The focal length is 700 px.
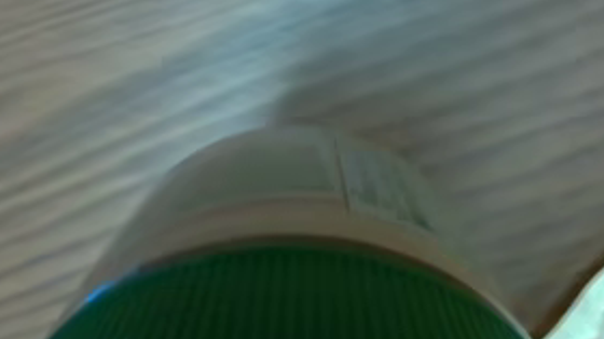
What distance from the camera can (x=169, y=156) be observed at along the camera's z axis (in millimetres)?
241

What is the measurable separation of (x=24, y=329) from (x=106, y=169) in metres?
0.069

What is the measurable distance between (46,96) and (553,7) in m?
0.170

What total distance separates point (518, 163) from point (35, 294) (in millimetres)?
176

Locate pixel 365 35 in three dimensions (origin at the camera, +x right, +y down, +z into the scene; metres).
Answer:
(0.021, -0.043, 0.232)

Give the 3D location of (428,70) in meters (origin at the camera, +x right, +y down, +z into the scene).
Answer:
(0.041, -0.032, 0.231)

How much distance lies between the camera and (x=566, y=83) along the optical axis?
0.751 feet

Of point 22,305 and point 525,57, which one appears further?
point 22,305

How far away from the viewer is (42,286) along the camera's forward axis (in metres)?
0.250

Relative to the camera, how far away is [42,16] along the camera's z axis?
23.8 centimetres

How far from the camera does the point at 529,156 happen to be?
0.764 feet

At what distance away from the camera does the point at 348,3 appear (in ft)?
0.757

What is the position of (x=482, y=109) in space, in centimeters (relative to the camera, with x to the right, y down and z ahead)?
(5.9, -1.9, 23.2)

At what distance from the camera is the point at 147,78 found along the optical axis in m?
0.238

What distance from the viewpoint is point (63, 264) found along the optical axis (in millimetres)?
248

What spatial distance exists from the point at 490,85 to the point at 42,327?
17.9cm

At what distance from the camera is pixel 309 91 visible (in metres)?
0.235

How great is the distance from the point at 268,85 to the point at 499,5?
0.256 feet

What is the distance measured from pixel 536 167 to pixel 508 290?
43mm
